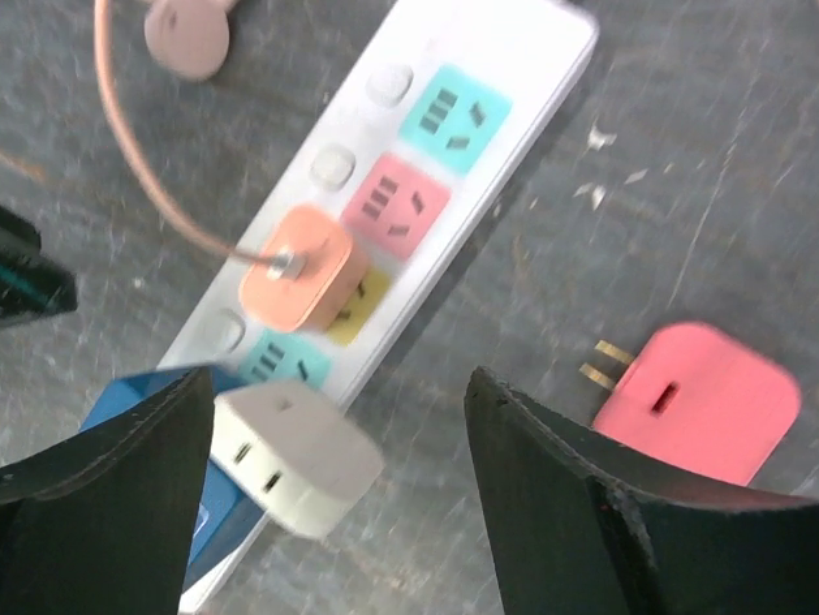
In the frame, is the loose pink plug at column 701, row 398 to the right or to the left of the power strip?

right

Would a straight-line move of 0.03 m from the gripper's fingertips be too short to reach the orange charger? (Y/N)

Y

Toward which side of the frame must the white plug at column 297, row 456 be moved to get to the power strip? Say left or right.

right

